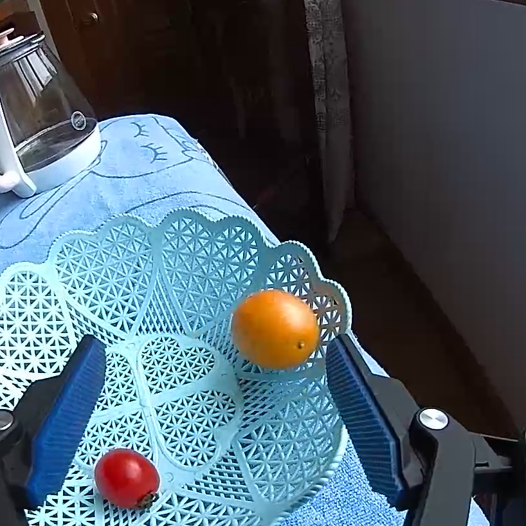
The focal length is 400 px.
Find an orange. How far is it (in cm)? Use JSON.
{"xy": [275, 331], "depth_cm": 16.5}
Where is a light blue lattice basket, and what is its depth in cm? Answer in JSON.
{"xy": [240, 442], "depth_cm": 17.2}
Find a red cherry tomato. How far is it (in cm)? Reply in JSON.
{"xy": [125, 476], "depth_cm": 14.6}
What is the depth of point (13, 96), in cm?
40.9
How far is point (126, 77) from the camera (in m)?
1.780
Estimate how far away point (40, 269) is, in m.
0.244
